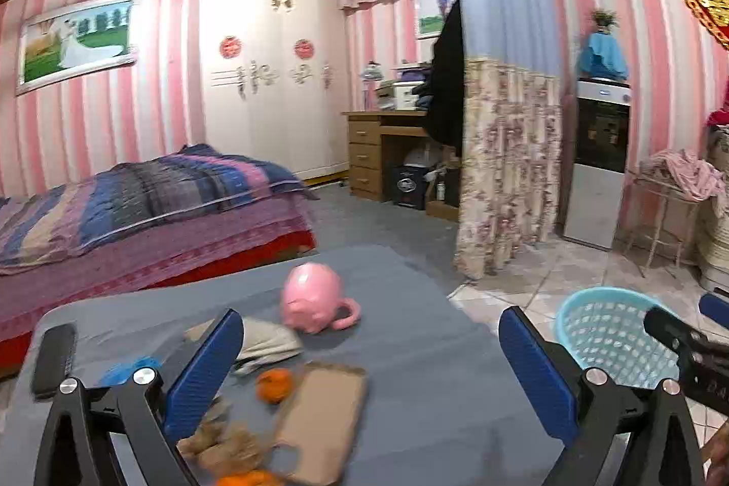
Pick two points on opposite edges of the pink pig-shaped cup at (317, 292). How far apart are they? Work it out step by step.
True span ≈ 8.9 cm
Edge pixels: (313, 262), (323, 328)
Apparent span = √((323 − 313)² + (328 − 262)²) = 67 px
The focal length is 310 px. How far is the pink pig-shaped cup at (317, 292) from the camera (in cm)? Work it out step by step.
Depth = focal length × true span ÷ apparent span = 310 × 8.9 ÷ 67 = 41.2 cm
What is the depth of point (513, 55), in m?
1.066
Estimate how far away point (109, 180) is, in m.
1.498
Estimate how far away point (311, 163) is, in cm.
306.0
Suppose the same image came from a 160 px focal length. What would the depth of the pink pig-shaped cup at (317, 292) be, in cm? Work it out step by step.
Depth = focal length × true span ÷ apparent span = 160 × 8.9 ÷ 67 = 21.3 cm
